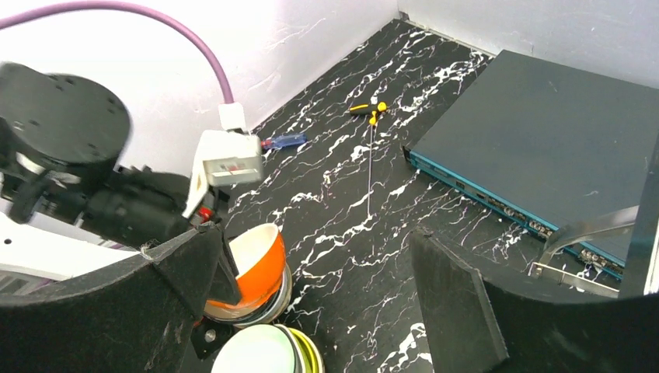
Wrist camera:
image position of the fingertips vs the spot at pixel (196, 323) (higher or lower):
Higher
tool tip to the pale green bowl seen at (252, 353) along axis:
1 in
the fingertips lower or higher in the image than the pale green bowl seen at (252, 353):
Higher
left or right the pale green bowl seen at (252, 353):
Left
